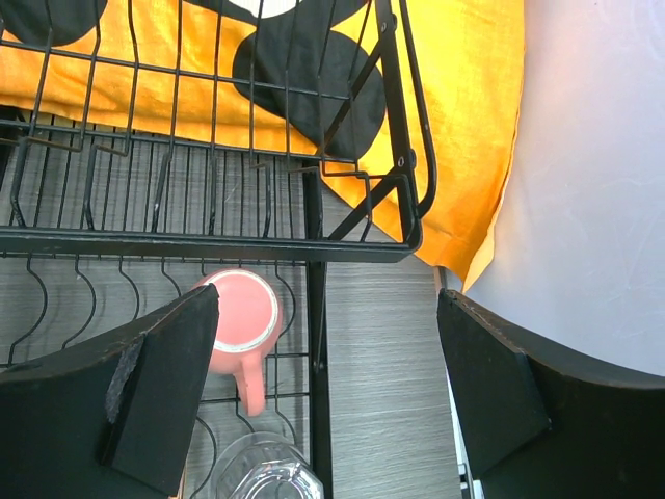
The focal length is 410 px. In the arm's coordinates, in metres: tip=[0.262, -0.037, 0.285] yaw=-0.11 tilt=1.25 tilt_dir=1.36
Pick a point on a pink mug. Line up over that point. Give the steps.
Pink mug: at (250, 311)
Spot straight below the gripper: (269, 347)
Gap right in the image ≈ -0.015 m
Gap up in the image ≈ 0.023 m
Image right, in the arm's axes = (cos(yaw), sin(yaw)) = (cos(-0.11), sin(-0.11)) = (0.994, -0.110)
Image up, in the arm's axes = (-sin(yaw), cos(yaw)) = (0.110, 0.994)
Move = gap right × image right + gap up × image up = -0.015 × (0.994, -0.110) + 0.023 × (0.110, 0.994) = (-0.012, 0.025) m
Goal = tip + move = (0.262, -0.037) + (-0.012, 0.025) = (0.250, -0.012) m
Distance to move = √((-0.012)² + 0.025²) = 0.028 m
Lined up already (within 0.02 m)? 0.028 ≥ 0.02, so no
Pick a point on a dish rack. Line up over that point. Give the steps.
Dish rack: at (118, 215)
Spot straight below the gripper: (269, 347)
Gap right in the image ≈ -0.135 m
Gap up in the image ≈ 0.127 m
Image right, in the arm's axes = (cos(yaw), sin(yaw)) = (cos(-0.11), sin(-0.11)) = (0.994, -0.110)
Image up, in the arm's axes = (-sin(yaw), cos(yaw)) = (0.110, 0.994)
Move = gap right × image right + gap up × image up = -0.135 × (0.994, -0.110) + 0.127 × (0.110, 0.994) = (-0.120, 0.141) m
Goal = tip + move = (0.262, -0.037) + (-0.120, 0.141) = (0.142, 0.104) m
Distance to move = √((-0.120)² + 0.141²) = 0.185 m
Lined up already (within 0.02 m)? 0.185 ≥ 0.02, so no
